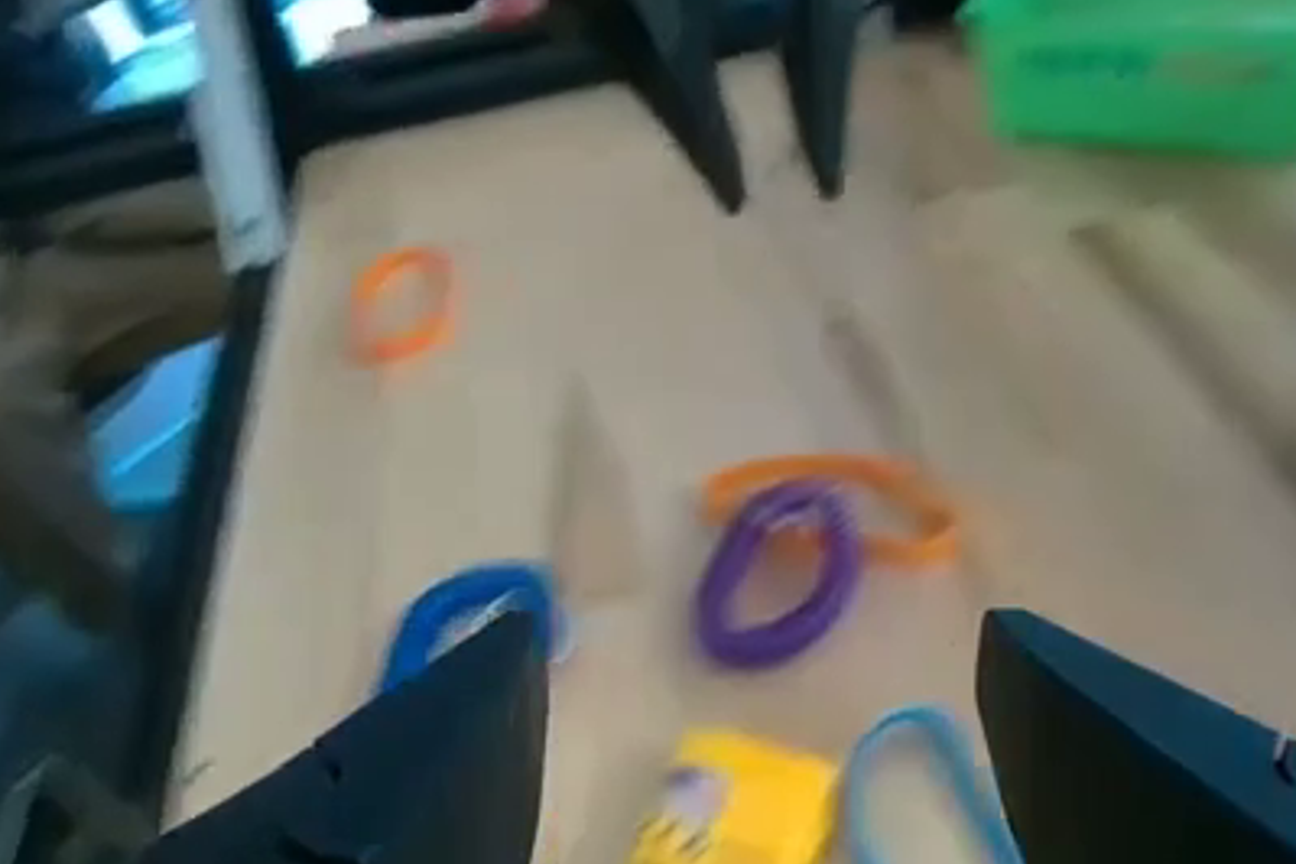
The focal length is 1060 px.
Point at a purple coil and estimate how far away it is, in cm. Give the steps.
Position in the image: (751, 648)
Edge pixels: (722, 539), (836, 615)
Apparent size = sqrt((836 - 722)^2 + (615 - 539)^2) = 137 px
Real size ≈ 3.9 cm
Distance = focal length * real size / apparent size = 1060 * 3.9 / 137 = 30.2 cm
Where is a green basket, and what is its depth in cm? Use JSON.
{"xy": [1170, 30], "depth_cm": 39.8}
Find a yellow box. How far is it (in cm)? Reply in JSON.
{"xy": [732, 839], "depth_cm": 23.1}
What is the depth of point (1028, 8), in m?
0.49
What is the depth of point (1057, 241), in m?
0.40
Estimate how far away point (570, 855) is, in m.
0.25
